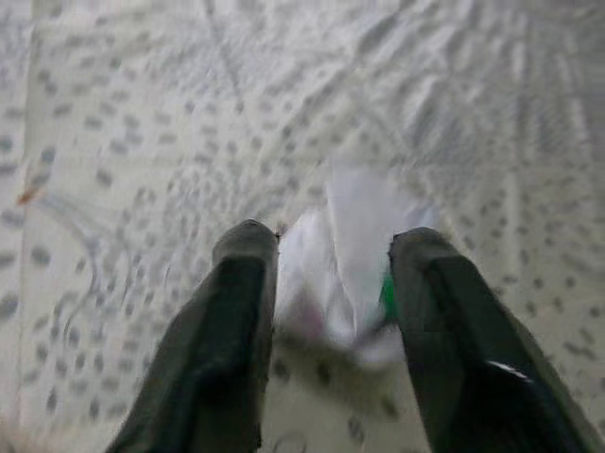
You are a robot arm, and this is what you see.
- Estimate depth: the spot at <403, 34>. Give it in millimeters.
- 348 millimeters
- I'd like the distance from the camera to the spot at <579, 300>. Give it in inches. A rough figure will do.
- 9 inches
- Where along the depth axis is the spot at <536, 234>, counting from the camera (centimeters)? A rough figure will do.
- 24 centimeters
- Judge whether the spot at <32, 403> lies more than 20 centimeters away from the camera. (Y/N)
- N
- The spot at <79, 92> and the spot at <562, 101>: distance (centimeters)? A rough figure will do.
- 43 centimeters
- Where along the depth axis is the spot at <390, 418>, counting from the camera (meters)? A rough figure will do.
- 0.14 meters
